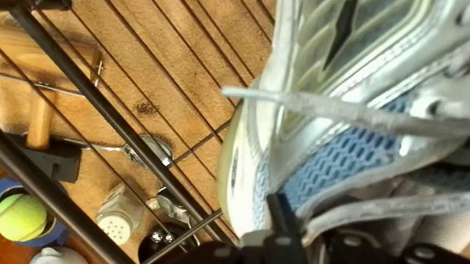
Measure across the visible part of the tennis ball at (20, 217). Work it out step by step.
Actual size: about 6.1 cm
Endpoints: (20, 194), (20, 241)
Size in pixels = 241 - 194 = 47 px
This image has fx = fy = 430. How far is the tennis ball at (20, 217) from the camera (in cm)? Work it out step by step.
Distance = focal length * actual size / size in pixels = 430 * 6.1 / 47 = 55.8 cm
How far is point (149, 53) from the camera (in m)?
0.512
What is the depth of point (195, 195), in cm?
58.6
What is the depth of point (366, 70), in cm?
13.2
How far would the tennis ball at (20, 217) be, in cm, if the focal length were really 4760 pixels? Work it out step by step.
Distance = focal length * actual size / size in pixels = 4760 * 6.1 / 47 = 617.8 cm
